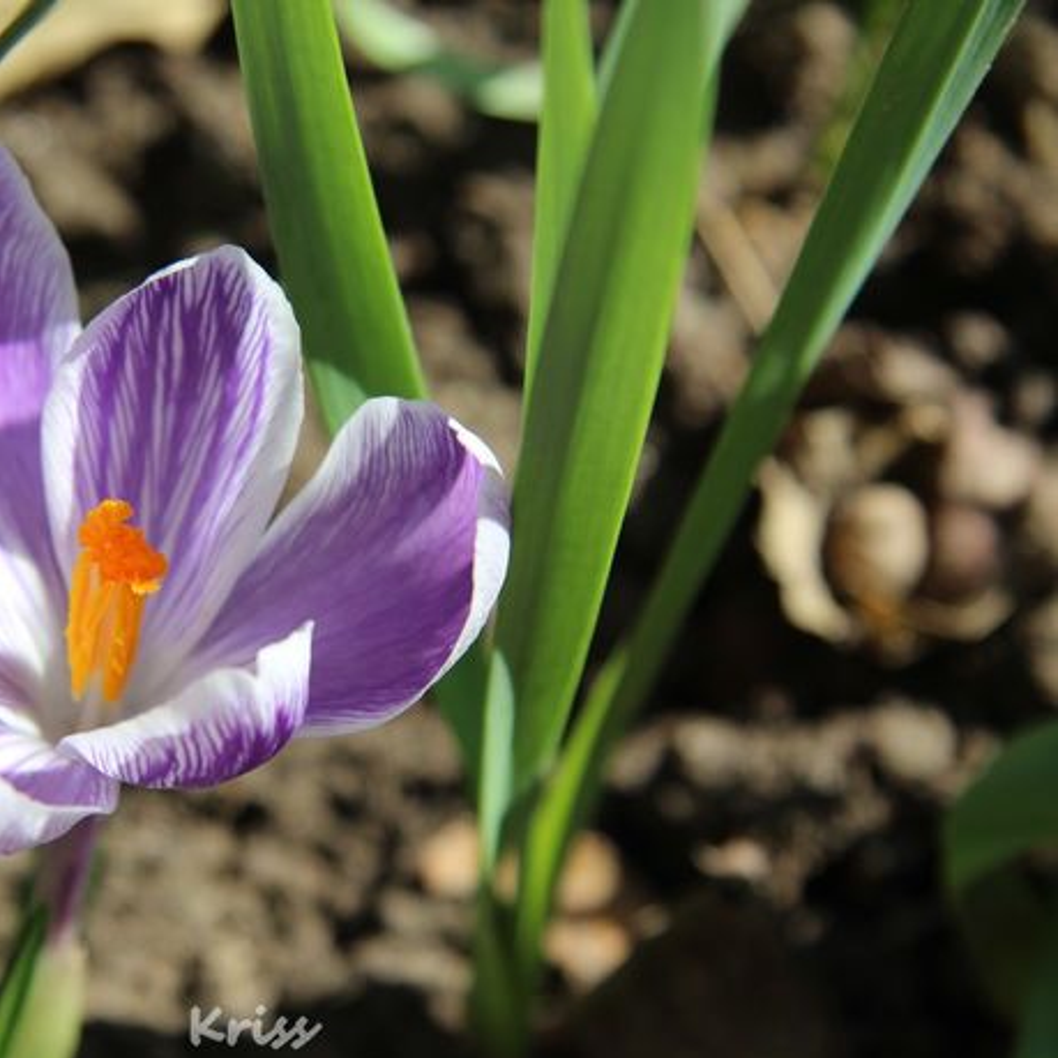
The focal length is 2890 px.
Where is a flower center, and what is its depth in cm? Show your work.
Pixel: (109, 598)
Edges: (81, 699), (123, 501)
Size in the image = √((123 - 81)² + (699 - 501)²) = 202 px
True size ≈ 1.8 cm
Depth = focal length × true size / size in the image = 2890 × 1.8 / 202 = 25.8 cm
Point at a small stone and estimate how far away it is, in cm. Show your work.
Pixel: (877, 542)
Edges: (863, 598), (893, 485)
Size in the image = √((893 - 863)² + (598 - 485)²) = 117 px
True size ≈ 1.5 cm
Depth = focal length × true size / size in the image = 2890 × 1.5 / 117 = 37.1 cm
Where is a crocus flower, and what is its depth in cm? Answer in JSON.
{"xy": [116, 533], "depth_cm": 25.4}
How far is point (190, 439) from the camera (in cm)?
25.7
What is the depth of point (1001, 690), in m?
0.36
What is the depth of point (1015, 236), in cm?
40.0
